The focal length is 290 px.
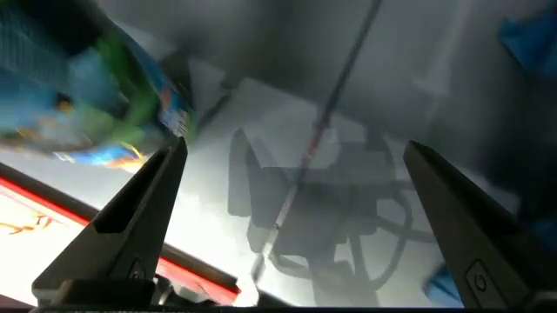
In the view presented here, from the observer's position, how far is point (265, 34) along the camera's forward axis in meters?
0.220

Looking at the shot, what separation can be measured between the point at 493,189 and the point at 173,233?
0.714 ft

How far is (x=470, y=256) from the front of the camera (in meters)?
0.081

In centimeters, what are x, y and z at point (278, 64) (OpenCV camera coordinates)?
(0.0, -6.6, 21.5)

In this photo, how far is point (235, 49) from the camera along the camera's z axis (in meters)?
0.217

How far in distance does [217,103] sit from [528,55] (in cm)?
22.6

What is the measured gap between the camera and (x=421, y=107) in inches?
8.18

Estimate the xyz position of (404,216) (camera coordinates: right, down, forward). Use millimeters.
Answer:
(84, 42, 192)

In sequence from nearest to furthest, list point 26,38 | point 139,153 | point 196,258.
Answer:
point 26,38 → point 139,153 → point 196,258

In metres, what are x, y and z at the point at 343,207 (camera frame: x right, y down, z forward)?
(0.044, 0.037, 0.194)

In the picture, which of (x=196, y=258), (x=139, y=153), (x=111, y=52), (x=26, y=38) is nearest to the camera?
(x=26, y=38)

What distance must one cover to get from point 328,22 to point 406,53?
0.063 m

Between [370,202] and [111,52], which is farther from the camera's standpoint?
[370,202]

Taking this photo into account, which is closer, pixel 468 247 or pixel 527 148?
pixel 468 247

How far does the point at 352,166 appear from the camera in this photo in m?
0.199

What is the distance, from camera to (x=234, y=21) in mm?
222

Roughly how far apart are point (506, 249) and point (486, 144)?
0.161 metres

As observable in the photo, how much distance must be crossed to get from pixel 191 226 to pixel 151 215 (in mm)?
108

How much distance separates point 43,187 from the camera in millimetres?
200

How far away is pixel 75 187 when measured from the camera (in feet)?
0.647

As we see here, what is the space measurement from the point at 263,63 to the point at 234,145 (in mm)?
66

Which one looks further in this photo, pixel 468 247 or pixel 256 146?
pixel 256 146

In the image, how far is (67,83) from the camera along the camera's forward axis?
0.282 feet
